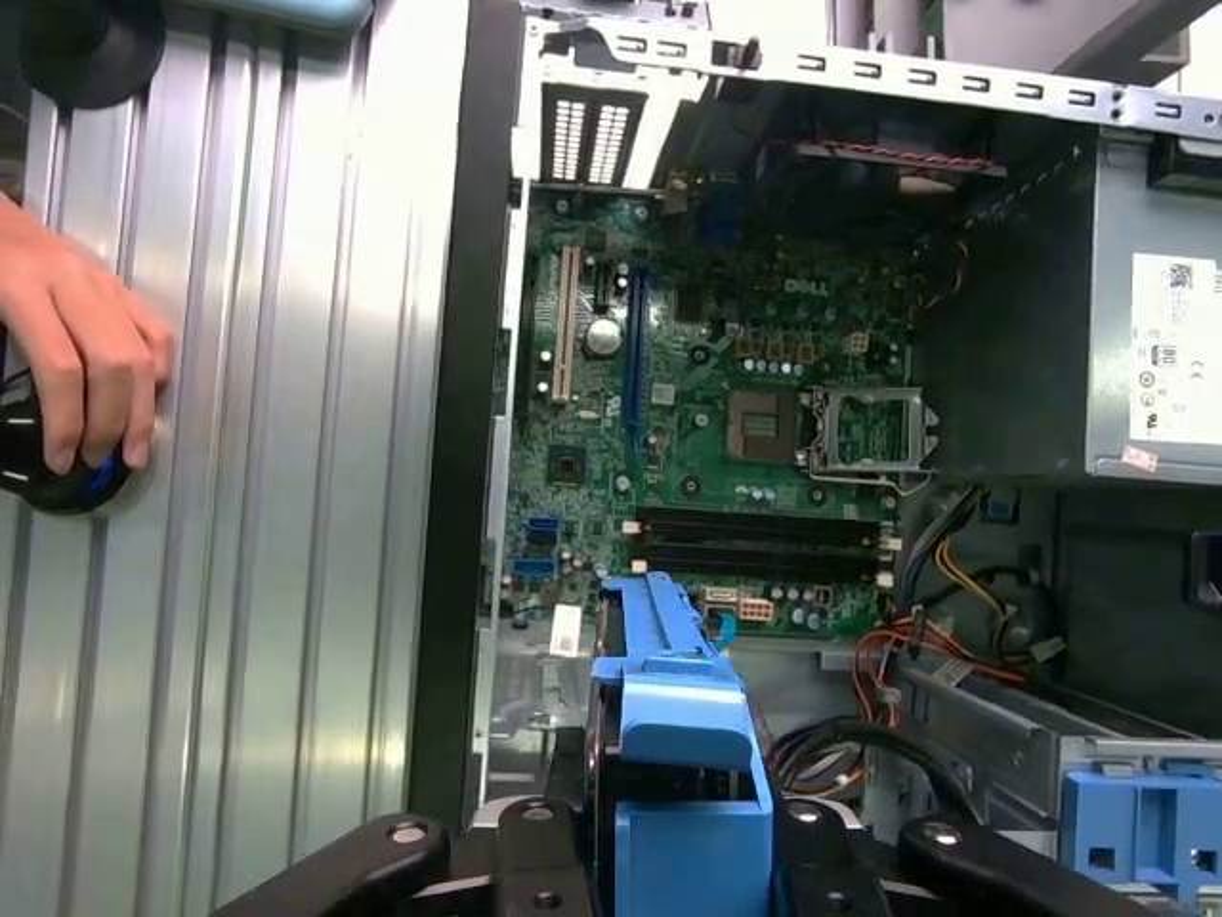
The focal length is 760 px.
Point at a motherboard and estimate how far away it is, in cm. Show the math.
Location: (726, 442)
Edges: (702, 610), (733, 243)
Apparent size = √((733 − 702)² + (610 − 243)²) = 368 px
Actual size ≈ 21.2 cm
Depth = focal length × actual size / apparent size = 760 × 21.2 / 368 = 43.8 cm
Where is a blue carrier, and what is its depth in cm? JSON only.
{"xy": [671, 707], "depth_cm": 10.5}
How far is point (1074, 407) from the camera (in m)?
0.31
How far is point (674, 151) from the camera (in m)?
0.38
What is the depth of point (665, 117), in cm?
34.5
